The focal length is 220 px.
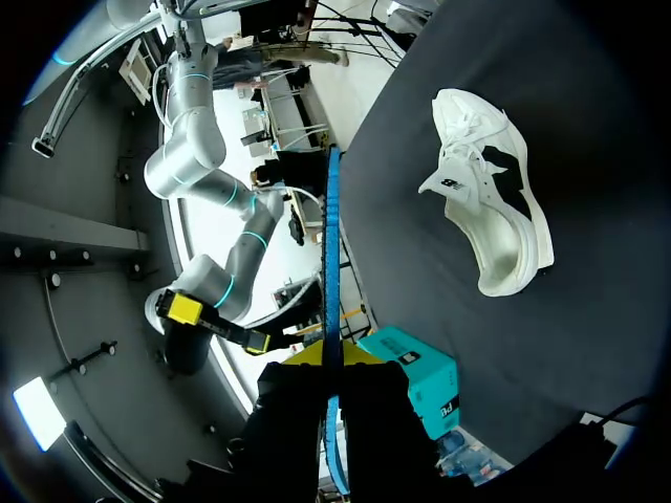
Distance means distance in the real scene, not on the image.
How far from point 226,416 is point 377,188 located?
153.50 inches

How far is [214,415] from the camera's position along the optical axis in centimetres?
250.6

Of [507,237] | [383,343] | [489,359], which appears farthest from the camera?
[383,343]

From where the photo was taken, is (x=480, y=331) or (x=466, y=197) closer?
(x=466, y=197)

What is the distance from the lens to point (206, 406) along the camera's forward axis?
2476 mm

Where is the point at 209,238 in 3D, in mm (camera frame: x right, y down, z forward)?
(-1914, -286, 3018)

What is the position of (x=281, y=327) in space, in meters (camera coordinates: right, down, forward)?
(-0.554, 0.748, 2.225)

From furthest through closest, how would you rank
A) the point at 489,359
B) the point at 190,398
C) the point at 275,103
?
the point at 275,103, the point at 190,398, the point at 489,359

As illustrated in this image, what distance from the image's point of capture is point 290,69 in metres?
2.717

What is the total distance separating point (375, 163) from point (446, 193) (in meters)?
0.430

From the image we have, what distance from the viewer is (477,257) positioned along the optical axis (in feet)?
0.802

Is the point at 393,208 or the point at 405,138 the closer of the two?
the point at 405,138

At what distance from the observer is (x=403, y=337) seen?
0.706 meters

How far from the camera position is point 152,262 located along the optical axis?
8.006 ft

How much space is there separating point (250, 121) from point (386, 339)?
3843 millimetres

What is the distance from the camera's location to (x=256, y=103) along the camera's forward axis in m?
3.143

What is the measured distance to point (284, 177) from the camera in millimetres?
2136

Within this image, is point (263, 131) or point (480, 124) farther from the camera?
point (263, 131)

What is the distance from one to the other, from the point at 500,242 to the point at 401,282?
0.463 meters

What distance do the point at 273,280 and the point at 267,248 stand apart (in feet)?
1.556

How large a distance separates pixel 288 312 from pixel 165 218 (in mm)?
2302

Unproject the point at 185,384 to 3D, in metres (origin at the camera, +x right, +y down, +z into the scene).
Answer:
(-2.253, 1.927, 2.378)

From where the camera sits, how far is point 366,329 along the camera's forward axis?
3.555 metres
